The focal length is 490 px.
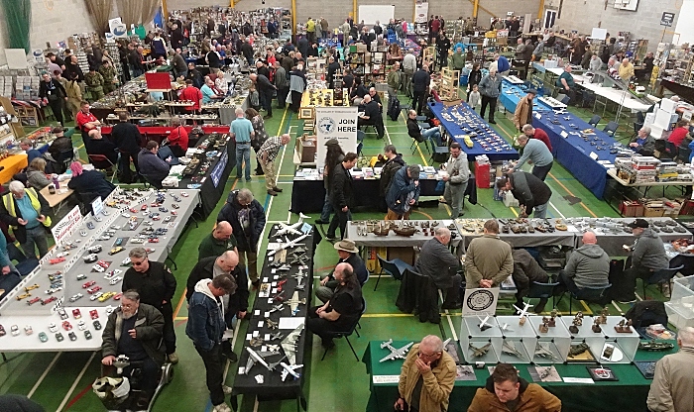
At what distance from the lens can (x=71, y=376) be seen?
590cm

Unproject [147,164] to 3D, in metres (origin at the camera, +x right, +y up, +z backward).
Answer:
(-3.68, 0.76, -8.98)

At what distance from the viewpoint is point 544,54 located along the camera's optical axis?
24297 mm

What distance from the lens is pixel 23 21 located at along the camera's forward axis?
16.8 metres

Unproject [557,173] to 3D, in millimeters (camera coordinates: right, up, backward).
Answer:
(5028, 769, -11633)

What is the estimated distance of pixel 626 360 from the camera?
5.07m

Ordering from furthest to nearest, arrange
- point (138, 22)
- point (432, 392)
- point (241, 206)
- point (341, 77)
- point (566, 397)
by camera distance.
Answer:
1. point (138, 22)
2. point (341, 77)
3. point (241, 206)
4. point (566, 397)
5. point (432, 392)

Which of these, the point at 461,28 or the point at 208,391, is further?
the point at 461,28

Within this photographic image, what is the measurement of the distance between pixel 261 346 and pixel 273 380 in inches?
18.6

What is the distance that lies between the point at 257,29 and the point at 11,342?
77.3 ft

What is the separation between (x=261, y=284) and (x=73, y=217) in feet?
10.0

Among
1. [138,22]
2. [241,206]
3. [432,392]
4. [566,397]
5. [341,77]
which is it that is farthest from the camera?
[138,22]

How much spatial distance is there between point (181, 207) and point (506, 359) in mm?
5635

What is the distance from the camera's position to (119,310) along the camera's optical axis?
4965 millimetres

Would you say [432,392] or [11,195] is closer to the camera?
[432,392]

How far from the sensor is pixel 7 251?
6.88 meters

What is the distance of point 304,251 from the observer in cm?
685

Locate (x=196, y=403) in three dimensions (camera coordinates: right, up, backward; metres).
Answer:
(-1.72, -2.26, -5.57)

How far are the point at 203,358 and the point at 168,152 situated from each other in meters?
6.18

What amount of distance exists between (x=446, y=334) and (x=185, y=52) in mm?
18648

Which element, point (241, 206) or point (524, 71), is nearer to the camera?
point (241, 206)

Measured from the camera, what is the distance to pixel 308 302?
236 inches

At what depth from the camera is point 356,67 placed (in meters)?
18.6
